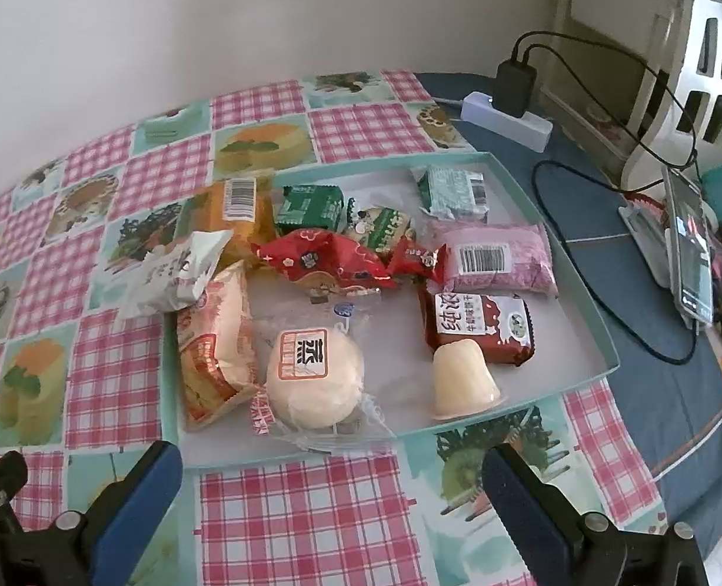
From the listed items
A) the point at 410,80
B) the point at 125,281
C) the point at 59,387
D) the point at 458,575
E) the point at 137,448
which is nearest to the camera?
the point at 458,575

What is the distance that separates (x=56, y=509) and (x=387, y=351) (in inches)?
10.92

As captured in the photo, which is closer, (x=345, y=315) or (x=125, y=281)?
(x=345, y=315)

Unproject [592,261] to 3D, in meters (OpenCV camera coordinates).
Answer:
(0.216, -0.035, 0.288)

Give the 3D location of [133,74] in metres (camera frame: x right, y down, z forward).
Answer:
(-0.326, -0.347, 0.394)

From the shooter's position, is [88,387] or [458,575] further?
[88,387]

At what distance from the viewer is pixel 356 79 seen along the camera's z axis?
46.1 cm

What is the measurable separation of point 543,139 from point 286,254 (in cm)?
35.8

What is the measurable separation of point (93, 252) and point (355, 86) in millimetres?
394

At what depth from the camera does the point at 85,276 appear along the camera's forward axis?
0.285 m

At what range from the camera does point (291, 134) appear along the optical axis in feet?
1.296

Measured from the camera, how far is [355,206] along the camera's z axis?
0.305m

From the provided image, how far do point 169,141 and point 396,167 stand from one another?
12.03 inches

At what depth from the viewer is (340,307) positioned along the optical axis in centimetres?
20.8

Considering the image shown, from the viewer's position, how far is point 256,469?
192 mm

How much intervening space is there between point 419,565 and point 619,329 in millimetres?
240

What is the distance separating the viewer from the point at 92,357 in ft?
0.765

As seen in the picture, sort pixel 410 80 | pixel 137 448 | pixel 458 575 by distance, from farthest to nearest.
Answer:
1. pixel 410 80
2. pixel 137 448
3. pixel 458 575

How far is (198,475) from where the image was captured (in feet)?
0.614

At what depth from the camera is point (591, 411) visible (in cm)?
20.9

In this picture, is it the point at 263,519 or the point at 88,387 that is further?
the point at 88,387

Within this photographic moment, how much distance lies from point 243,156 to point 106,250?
0.182 m

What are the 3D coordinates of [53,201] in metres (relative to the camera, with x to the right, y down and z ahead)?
(-0.427, -0.149, 0.365)
